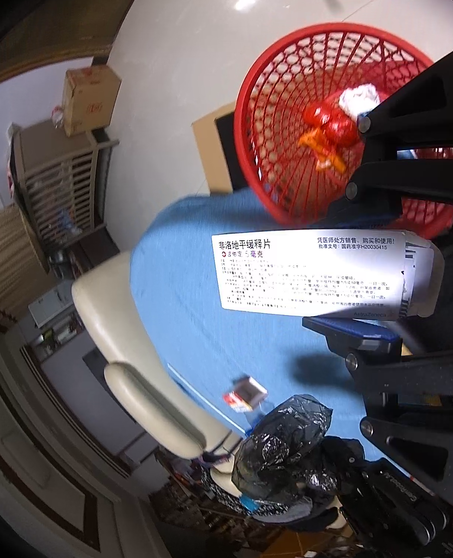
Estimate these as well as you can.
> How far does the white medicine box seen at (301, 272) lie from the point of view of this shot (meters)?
0.10 metres
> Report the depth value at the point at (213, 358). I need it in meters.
0.45 metres
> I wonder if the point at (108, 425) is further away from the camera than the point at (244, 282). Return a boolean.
True
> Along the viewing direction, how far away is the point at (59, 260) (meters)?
2.78 metres
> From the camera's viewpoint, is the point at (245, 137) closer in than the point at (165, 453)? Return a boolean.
True
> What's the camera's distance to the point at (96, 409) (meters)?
3.43 metres
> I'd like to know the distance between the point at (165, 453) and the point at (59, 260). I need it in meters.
3.67 metres
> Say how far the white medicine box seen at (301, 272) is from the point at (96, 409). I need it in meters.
4.96 metres
